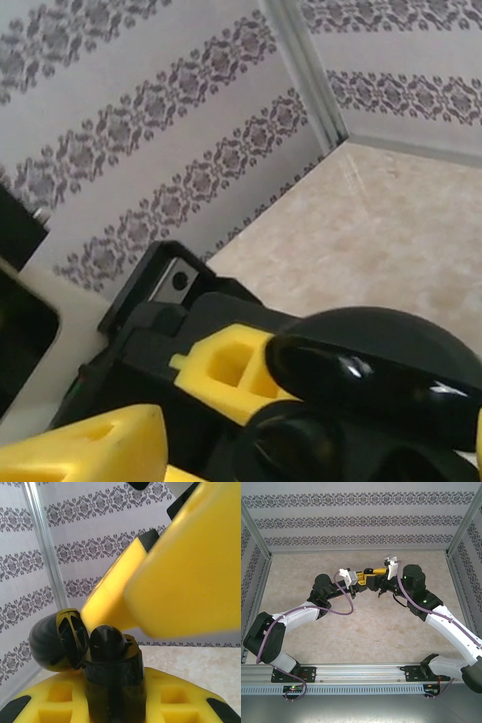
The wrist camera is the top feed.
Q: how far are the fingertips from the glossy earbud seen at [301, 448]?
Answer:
0.7 cm from the fingertips.
